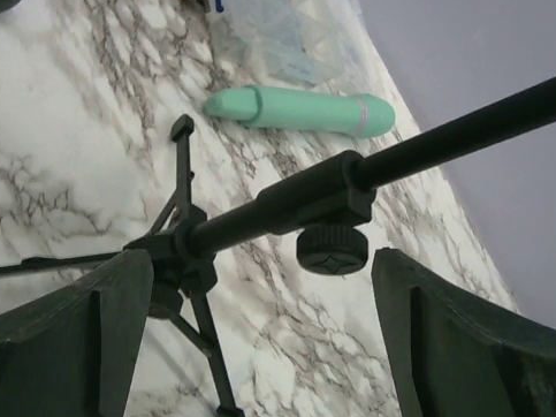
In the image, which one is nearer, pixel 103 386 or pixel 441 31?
pixel 103 386

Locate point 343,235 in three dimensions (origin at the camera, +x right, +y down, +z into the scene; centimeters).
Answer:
(1.9, 0.8, 13.3)

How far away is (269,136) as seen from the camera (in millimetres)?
376

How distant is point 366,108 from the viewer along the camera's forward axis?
1.419 ft

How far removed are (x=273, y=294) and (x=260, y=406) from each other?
0.243 ft

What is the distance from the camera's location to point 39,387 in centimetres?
8.0

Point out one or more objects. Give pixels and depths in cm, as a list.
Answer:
- pole [347,187]: 13.6 cm

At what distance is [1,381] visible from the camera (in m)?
0.069

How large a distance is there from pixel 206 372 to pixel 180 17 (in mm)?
253

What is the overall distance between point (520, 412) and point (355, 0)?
611 mm

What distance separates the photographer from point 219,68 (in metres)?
0.355

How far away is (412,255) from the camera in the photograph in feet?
1.642

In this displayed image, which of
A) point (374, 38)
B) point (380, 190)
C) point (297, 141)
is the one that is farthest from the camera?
point (374, 38)

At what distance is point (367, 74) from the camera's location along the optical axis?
55.9 cm

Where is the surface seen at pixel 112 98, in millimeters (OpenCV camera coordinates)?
(-101, -67, 273)

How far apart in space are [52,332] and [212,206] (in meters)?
0.223

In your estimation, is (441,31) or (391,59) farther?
(391,59)

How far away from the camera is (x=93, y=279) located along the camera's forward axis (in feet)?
0.372
